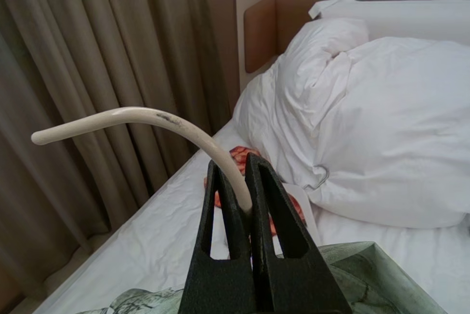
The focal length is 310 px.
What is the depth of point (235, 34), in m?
1.54
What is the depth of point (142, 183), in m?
1.80
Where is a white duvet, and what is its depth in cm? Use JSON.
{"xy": [394, 110], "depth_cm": 82.3}
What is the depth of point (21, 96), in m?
1.38
